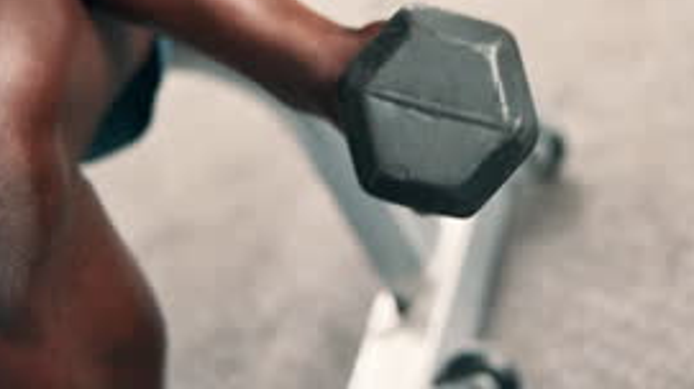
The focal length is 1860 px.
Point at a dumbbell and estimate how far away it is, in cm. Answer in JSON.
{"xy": [439, 111], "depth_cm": 119.0}
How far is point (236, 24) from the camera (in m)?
1.289
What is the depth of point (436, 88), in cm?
119.6
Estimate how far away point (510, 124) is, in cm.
118.3
